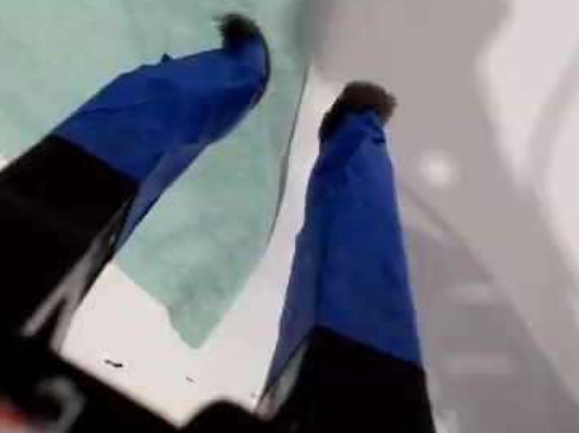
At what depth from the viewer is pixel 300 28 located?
0.888ft

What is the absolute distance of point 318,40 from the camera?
0.899 ft

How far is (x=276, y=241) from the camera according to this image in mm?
324

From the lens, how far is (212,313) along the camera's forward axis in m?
0.35

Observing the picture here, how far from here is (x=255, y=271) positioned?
0.34 metres

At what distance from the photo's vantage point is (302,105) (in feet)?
0.94

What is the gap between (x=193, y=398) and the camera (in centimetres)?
38.3
